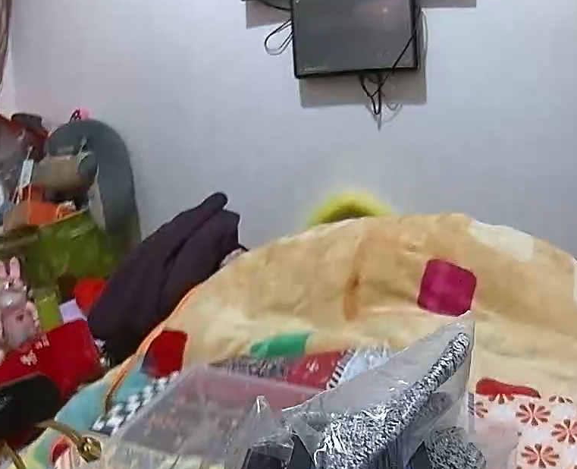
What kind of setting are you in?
A cluttered indoor room, probably a bedroom
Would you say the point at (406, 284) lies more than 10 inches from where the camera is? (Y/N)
Y
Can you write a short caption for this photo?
A cluttered room with a colourful blanket, plastic-wrapped items and a dark screen on a pale wall.
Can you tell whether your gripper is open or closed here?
No, I can't clearly make out my gripper's fingers in this view, so I can't tell.
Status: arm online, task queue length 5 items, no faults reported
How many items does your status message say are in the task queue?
The status message says there are 5 items in the task queue.
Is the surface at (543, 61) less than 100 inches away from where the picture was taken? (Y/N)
Y
